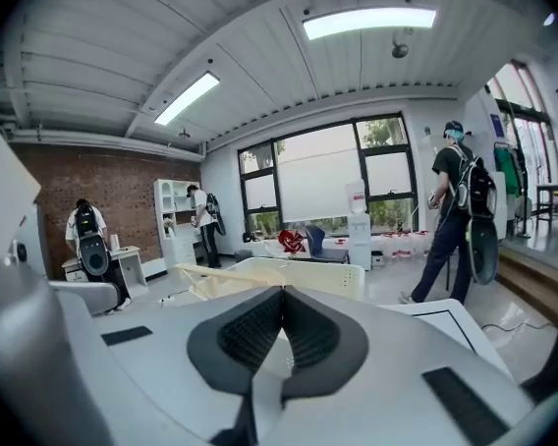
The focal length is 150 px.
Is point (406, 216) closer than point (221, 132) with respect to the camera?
Yes

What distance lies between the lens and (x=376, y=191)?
2345 mm

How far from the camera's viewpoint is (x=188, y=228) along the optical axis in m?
2.913

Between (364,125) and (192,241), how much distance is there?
4.018 metres

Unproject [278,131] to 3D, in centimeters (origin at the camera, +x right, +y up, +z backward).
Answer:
(-2.0, 185.0, -269.0)

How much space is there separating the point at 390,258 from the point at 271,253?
183.8 cm

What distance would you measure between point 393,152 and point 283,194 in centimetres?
228.4

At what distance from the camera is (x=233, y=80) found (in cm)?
151.7

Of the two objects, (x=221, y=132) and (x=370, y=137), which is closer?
(x=370, y=137)

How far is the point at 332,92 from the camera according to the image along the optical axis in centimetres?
190.6

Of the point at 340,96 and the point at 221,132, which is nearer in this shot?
the point at 340,96

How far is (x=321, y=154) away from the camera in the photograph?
2.645 metres

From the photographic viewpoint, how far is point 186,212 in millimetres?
3075

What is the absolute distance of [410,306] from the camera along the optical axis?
0.972ft

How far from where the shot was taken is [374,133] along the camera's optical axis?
2153 mm

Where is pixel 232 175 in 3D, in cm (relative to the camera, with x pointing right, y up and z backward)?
(-108.1, 108.8, -325.2)

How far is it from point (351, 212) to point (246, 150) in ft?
9.084
